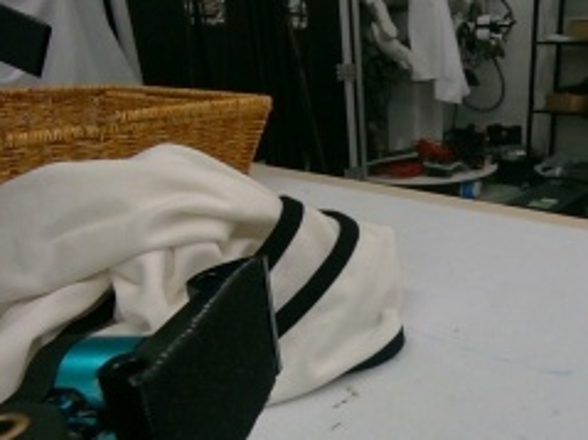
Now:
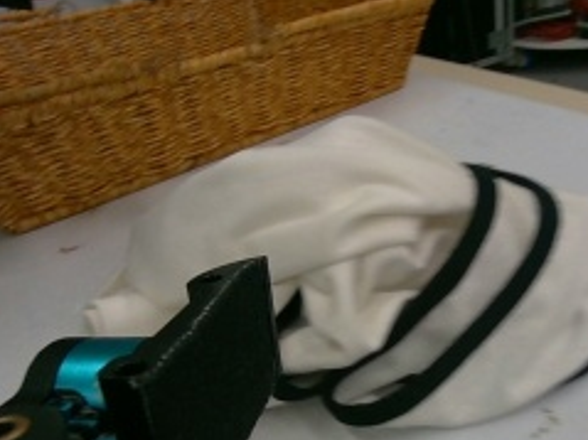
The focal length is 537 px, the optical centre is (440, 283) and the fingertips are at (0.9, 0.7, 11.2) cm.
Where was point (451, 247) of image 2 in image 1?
[258, 248]
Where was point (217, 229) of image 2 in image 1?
[29, 231]
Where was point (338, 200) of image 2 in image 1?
[151, 201]
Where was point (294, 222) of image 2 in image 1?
[108, 220]
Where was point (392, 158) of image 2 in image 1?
[204, 174]
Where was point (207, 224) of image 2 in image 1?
[18, 227]
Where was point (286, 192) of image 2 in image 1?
[101, 195]
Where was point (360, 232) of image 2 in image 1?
[171, 228]
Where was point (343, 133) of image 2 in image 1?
[161, 156]
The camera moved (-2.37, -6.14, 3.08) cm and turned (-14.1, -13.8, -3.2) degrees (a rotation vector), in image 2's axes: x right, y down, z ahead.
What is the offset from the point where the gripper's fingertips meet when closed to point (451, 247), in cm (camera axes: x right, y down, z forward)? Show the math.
Match in image 1: (258, 248)
Lens distortion: small
Corrected for the turn = (258, 248) rotated by (14.1, 13.8, 3.2) degrees = (395, 108)
Parallax in y = 108 - 247 = -139 px
Pixels from centre = 108 - 283 = -175 px
Depth = (focal length × move down - pixels from centre × move ahead) / parallax = (537 × (-6.14) - (-175) × 3.08) / (-139) = (-3297.18 - (-539)) / (-139) = -2758.18 / (-139) = 19.8 cm
Right of the camera = (x - centre x) × depth / focal length = (451 - 440) × 19.8 / 537 = 0.4 cm
Down from the camera = (y - centre y) × depth / focal length = (247 - 283) × 19.8 / 537 = -1.3 cm
Offset = (right, down, depth) - fingertips = (0.4, -1.3, 19.8) - (0.9, 0.7, 11.2) = (-0.5, -2.0, 8.6) cm
Is that point where the fingertips would close? no
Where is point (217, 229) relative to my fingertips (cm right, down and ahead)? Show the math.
Match in image 1: (29, 231)
Lens distortion: small
Corrected for the turn = (29, 231) rotated by (14.1, 13.8, 3.2) degrees = (196, 90)
Parallax in y = 90 - 229 = -139 px
Pixels from centre = 90 - 283 = -193 px
Depth = (focal length × move down - pixels from centre × move ahead) / parallax = (537 × (-6.14) - (-193) × 3.08) / (-139) = (-3297.18 - (-594.44)) / (-139) = -2702.74 / (-139) = 19.4 cm
Right of the camera = (x - centre x) × depth / focal length = (217 - 440) × 19.4 / 537 = -8.1 cm
Down from the camera = (y - centre y) × depth / focal length = (229 - 283) × 19.4 / 537 = -2.0 cm
Offset = (right, down, depth) - fingertips = (-8.1, -2.0, 19.4) - (0.9, 0.7, 11.2) = (-9.0, -2.7, 8.2) cm
Is that point where the fingertips would close? no
